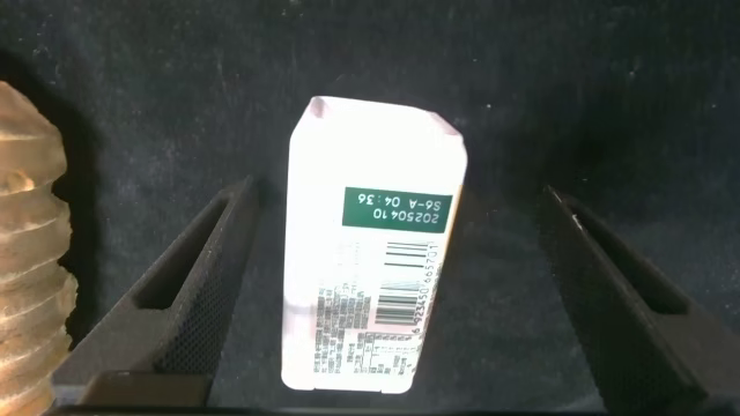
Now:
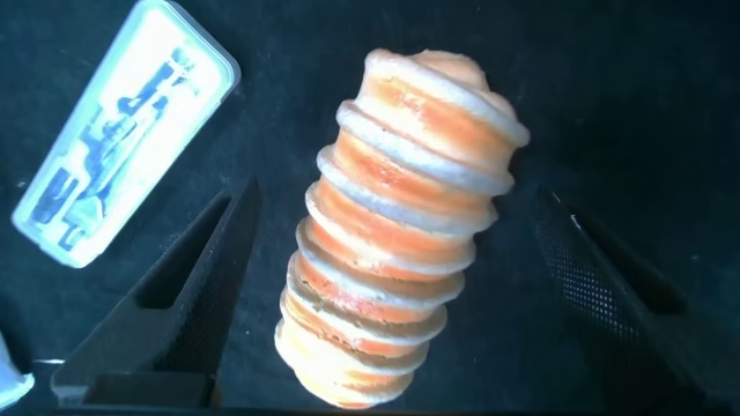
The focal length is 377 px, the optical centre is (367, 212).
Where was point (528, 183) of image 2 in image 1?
[111, 183]
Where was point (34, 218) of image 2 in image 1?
out of view
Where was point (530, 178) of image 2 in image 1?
[110, 178]
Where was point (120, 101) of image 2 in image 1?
out of view
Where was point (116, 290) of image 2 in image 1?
out of view
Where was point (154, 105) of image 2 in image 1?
out of view
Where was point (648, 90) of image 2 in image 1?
[185, 76]
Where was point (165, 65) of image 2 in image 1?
out of view
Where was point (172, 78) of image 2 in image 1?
out of view
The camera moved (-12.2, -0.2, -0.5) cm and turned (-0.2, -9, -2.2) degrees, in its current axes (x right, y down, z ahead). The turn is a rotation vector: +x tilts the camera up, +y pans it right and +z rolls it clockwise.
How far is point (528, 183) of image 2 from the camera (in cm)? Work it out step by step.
In image 1: (111, 183)
Lens distortion: small
Without the rotation = (111, 183) rotated by (0.2, 9, 2.2) degrees = (191, 176)
Disparity in x = 191 - 528 = -337 px
Pixels from centre = 191 - 367 = -176 px
Depth = (focal length · move right - pixels from centre · move ahead) / disparity = (377 · (-12.2) - (-176) · (-0.5)) / (-337) = (-4599.4 - 88) / (-337) = -4687.4 / (-337) = 13.9 cm
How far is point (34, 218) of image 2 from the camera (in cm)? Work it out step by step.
In image 1: out of view, so can't triangulate
Depth ≈ 16.1 cm
